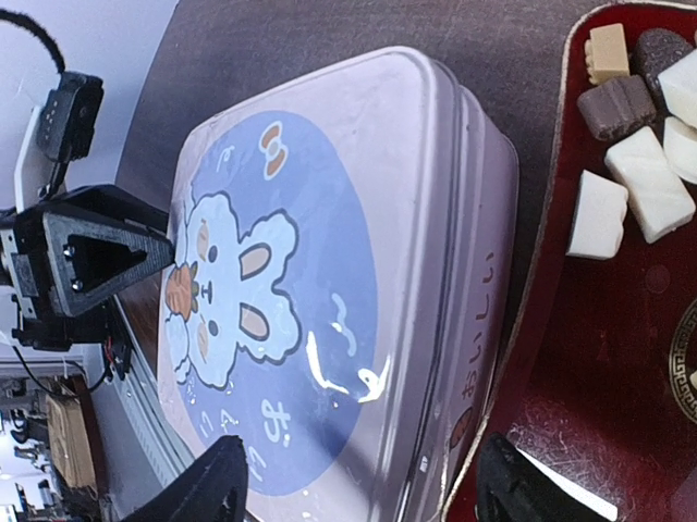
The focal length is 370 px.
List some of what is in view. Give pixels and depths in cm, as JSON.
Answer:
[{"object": "chocolate", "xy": [637, 190], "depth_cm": 9.4}, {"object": "lid", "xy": [306, 283], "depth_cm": 11.1}, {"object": "dark-red tray", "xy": [610, 359], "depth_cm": 10.8}]

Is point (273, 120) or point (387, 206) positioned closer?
point (387, 206)

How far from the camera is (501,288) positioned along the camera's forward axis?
120 mm

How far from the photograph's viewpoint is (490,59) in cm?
14.6

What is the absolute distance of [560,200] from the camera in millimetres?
117

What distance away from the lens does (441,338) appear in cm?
9.3

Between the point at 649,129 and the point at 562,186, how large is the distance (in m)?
0.04

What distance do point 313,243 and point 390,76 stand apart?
5.4 centimetres

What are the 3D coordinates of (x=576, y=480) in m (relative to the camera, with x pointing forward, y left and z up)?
(0.109, -0.087, -0.087)

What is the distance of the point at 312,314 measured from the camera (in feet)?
0.35

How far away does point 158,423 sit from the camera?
347 mm

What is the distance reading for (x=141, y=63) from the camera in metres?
0.48

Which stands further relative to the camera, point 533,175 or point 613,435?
point 533,175

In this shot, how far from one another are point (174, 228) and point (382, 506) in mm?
173

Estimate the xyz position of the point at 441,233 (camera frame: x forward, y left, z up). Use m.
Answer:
(0.090, -0.022, 0.006)

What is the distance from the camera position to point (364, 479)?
0.09 metres

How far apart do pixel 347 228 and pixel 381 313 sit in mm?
26

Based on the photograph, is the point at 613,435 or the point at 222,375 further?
the point at 222,375
